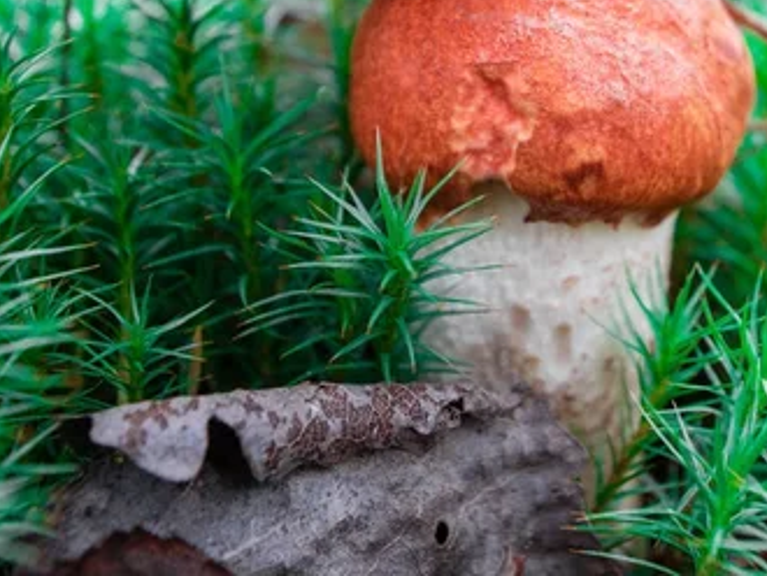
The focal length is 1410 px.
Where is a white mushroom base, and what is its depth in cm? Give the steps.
Position in the image: (556, 312)
Edges: (461, 217), (635, 391)
Apparent span = sqrt((635 - 461)**2 + (391 - 217)**2) = 246 px
Actual span ~ 3.2 cm
Distance from the camera = focal length * actual span / apparent span = 1410 * 3.2 / 246 = 18.3 cm
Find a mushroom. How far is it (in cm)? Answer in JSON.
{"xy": [554, 135], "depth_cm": 16.9}
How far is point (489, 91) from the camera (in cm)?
17.2
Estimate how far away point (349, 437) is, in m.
0.160
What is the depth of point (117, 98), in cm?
20.5
